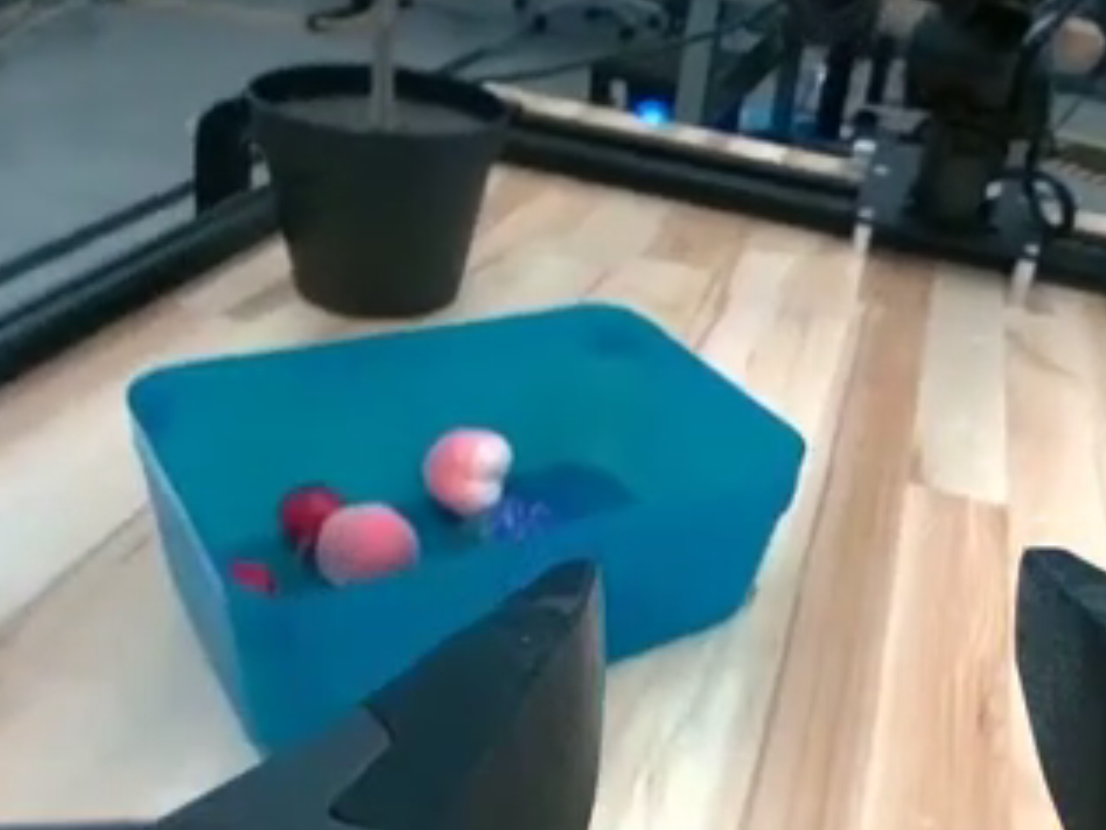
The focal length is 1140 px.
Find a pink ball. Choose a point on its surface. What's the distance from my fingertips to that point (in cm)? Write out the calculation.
Where the fingertips would meet: at (806, 606), depth ~ 11.0 cm
Pink ball: at (365, 541), depth ~ 36.2 cm
Forward = object depth - fingertip depth = 36.2 - 11.0 = 25.2 cm
Right of the fingertips ~ -11.7 cm
Down from the fingertips ~ 2.4 cm
Straight-line distance = sqrt(forward**2 + right**2 + down**2) = sqrt(25.2**2 + (-11.7)**2 + 2.4**2) = 27.9 cm
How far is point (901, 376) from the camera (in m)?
0.60
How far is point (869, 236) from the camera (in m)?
0.77
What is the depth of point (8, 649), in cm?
33.7
